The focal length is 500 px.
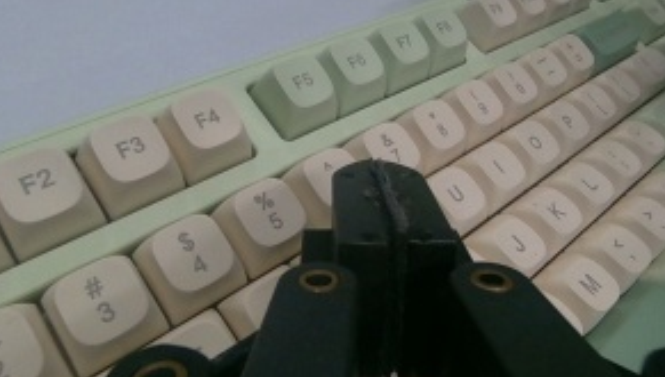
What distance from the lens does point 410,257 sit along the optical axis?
0.075m

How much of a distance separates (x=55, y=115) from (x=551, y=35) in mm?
167

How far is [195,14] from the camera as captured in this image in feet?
0.605

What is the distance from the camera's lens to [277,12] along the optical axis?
19.7 cm

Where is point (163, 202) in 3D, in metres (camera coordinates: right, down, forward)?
(-0.036, 0.003, 0.105)

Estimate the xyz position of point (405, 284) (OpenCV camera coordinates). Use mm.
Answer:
(11, 15, 76)

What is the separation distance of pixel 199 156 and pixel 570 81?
0.410 feet

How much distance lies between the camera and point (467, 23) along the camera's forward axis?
16.5cm

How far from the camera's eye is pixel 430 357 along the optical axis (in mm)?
78

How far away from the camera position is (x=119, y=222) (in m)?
0.100

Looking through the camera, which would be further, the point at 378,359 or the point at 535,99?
the point at 535,99

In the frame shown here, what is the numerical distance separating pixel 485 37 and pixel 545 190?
58mm

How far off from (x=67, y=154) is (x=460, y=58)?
0.116m

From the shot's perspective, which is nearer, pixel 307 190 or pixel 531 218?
pixel 307 190

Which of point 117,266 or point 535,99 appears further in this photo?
point 535,99

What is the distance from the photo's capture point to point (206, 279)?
0.093m

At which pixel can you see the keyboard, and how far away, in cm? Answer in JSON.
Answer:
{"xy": [122, 151], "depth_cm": 9.8}

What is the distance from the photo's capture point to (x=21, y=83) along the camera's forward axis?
147 mm
